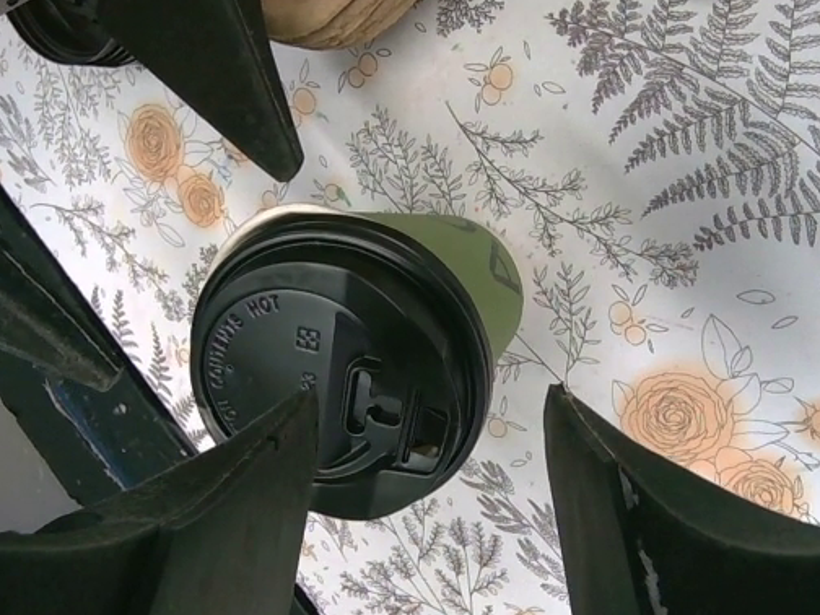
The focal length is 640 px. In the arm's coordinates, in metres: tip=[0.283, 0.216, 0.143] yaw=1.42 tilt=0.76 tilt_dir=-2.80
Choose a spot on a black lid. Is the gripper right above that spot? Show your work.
Black lid: at (326, 303)
Where the gripper would land: (456, 385)
Gap right in the picture: about -0.032 m
Gap up in the picture: about 0.021 m
Picture right, in the arm's axes = (cos(yaw), sin(yaw)) = (cos(1.42), sin(1.42)) = (0.150, 0.989)
Picture up, in the arm's axes = (-sin(yaw), cos(yaw)) = (-0.989, 0.150)
Move = gap right * picture right + gap up * picture up = -0.032 * (0.150, 0.989) + 0.021 * (-0.989, 0.150) = (-0.026, -0.028) m
New position = tip + move = (0.283, 0.216) + (-0.026, -0.028) = (0.257, 0.188) m
Distance to move = sqrt((-0.026)^2 + (-0.028)^2) = 0.038 m
Lined up (within 0.02 m)? 0.038 >= 0.02, so no
